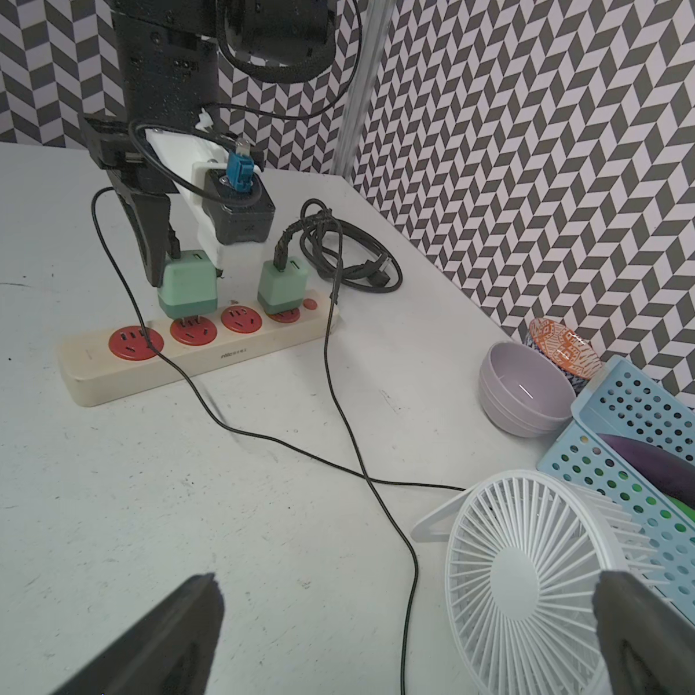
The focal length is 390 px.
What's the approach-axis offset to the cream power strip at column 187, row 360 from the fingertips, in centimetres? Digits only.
24.0
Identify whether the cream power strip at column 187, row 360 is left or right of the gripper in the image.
left
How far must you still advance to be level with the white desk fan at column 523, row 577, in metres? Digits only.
0.086
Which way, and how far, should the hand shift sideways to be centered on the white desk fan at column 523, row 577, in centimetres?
8.0 to the right
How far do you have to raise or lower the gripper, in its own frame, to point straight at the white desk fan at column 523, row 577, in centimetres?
11.7 down
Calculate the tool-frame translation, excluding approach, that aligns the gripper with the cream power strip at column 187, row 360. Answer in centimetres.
17.1 to the left, then 6.6 down
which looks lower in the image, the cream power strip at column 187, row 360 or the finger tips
the finger tips
